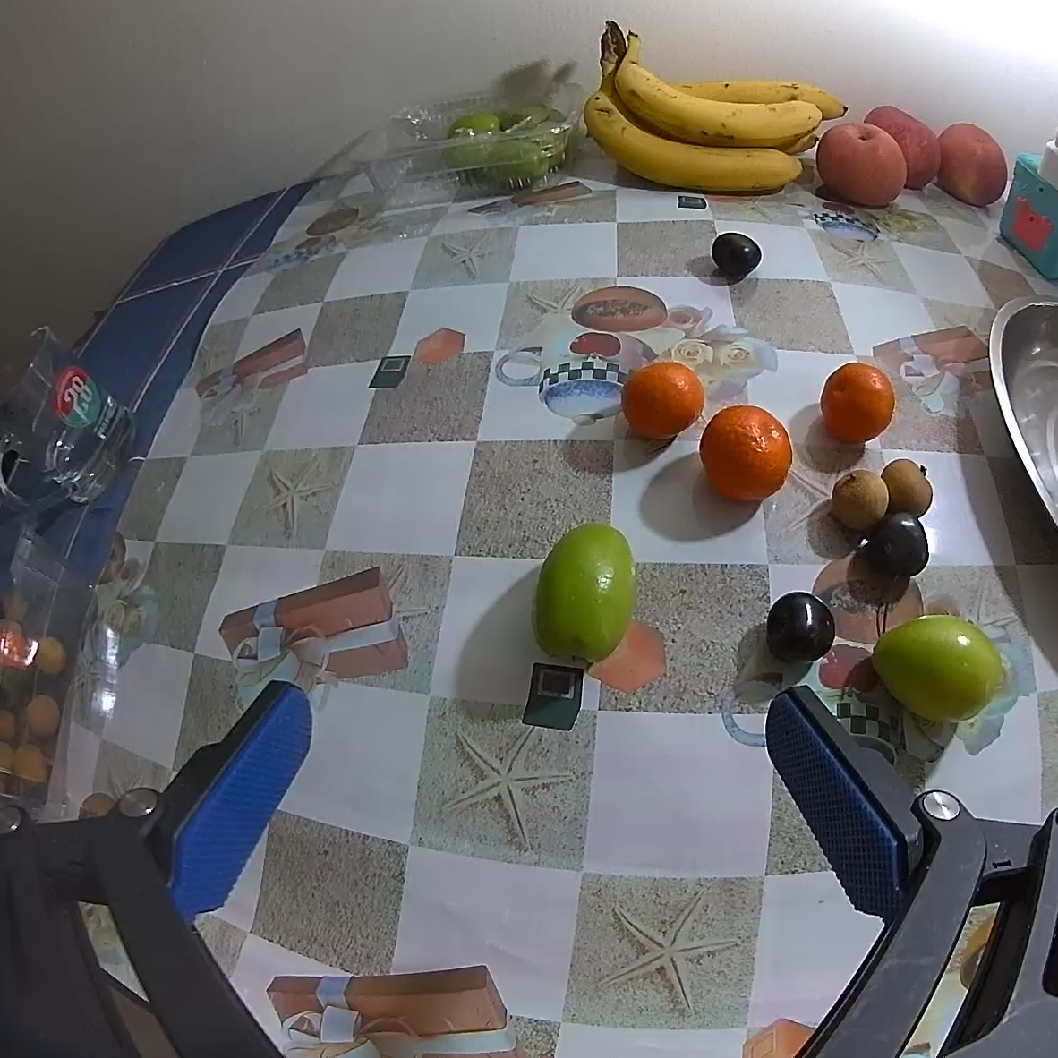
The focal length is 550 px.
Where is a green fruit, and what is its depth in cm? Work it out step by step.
Location: (586, 575)
Opposite edges: (575, 657), (596, 523)
Apparent size = sqrt((596 - 575)**2 + (657 - 523)**2) = 136 px
True size ~ 5.0 cm
Distance = focal length * true size / apparent size = 550 * 5.0 / 136 = 20.2 cm
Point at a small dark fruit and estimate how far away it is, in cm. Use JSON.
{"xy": [800, 631], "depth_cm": 17.9}
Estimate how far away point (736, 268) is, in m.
0.282
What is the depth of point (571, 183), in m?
0.379
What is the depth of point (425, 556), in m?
0.243
